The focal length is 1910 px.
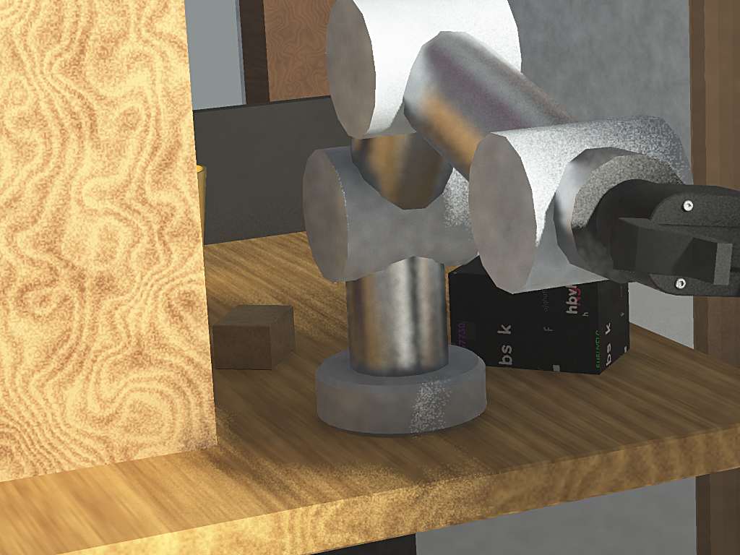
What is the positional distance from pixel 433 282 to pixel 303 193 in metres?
0.11

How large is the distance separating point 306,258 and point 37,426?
1.960ft

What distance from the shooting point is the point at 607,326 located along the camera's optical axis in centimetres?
135.6

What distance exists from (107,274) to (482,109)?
10.66 inches

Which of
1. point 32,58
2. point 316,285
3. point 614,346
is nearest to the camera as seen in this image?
point 32,58

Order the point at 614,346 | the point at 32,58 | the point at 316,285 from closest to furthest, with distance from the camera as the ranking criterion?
the point at 32,58 → the point at 614,346 → the point at 316,285

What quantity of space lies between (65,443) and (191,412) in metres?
0.08

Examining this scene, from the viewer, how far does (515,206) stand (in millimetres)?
1005

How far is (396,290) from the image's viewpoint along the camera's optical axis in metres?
1.23

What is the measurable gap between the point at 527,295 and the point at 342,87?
0.849ft

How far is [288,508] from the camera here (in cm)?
111.7

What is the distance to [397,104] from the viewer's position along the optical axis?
113.0cm

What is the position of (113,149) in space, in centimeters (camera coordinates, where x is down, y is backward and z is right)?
(-7.9, -117.3, -15.7)

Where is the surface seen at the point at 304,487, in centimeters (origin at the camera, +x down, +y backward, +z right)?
(12.6, -115.1, -3.9)

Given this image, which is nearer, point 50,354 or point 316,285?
point 50,354

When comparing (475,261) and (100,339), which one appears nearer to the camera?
(100,339)

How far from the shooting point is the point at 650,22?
16.721 ft

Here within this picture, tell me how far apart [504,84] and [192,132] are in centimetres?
21.7

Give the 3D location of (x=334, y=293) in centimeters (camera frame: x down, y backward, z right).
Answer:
(1.3, -162.4, -3.0)

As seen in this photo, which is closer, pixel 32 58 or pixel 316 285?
pixel 32 58

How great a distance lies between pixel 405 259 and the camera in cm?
122.8

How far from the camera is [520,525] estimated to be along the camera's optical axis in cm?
293.5

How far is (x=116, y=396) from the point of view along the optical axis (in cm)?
120.6
